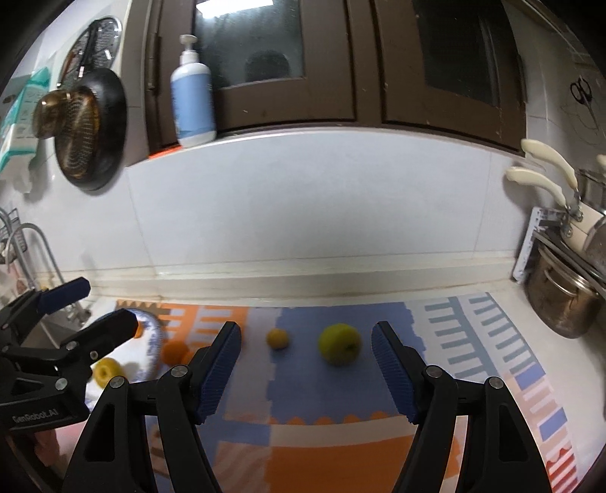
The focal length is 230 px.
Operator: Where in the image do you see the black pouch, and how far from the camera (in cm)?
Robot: No black pouch visible
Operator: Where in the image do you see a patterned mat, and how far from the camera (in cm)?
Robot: (474, 341), 25 cm
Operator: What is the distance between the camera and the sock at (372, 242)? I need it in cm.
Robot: Not in frame
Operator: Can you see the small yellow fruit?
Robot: Yes
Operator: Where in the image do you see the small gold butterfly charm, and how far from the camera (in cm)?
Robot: Small gold butterfly charm not found
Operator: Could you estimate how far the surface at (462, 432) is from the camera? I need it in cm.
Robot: ~15 cm
